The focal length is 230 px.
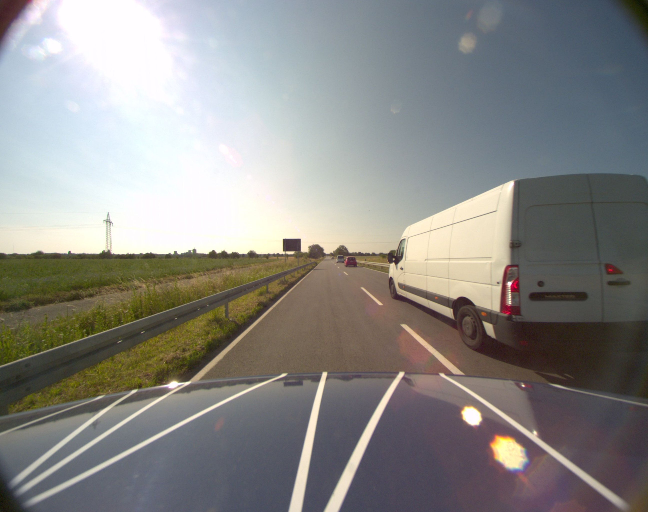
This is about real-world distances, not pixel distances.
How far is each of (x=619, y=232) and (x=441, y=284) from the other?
2.67 meters

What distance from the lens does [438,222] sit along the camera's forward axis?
15.5 ft

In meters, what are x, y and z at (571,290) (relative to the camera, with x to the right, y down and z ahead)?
(2.16, 0.28, 2.00)

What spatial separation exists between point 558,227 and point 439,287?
7.57 ft

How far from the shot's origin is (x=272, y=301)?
8.55m

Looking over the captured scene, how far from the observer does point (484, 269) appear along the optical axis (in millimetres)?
3144

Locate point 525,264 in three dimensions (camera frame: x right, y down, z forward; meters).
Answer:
(2.20, 0.06, 2.50)

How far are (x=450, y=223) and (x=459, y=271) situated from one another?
98 centimetres

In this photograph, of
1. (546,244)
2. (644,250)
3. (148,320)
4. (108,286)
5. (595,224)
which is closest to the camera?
(644,250)

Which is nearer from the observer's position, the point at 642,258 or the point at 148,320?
the point at 642,258

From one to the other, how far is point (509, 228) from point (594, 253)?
95 cm

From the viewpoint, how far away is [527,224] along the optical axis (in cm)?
252

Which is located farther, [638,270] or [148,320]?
[148,320]

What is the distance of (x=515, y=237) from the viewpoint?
2660mm

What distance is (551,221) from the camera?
226cm

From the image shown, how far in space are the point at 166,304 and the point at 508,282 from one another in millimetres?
7615

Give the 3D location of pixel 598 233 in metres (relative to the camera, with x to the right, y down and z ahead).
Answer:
(2.23, -0.20, 1.86)

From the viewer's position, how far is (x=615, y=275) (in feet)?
5.67

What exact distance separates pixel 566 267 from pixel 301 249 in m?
29.9

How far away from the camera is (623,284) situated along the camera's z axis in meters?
1.66

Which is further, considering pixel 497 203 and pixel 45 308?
pixel 45 308

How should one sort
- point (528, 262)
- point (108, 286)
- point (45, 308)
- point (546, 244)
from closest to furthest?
1. point (546, 244)
2. point (528, 262)
3. point (45, 308)
4. point (108, 286)

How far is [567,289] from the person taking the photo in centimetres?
204
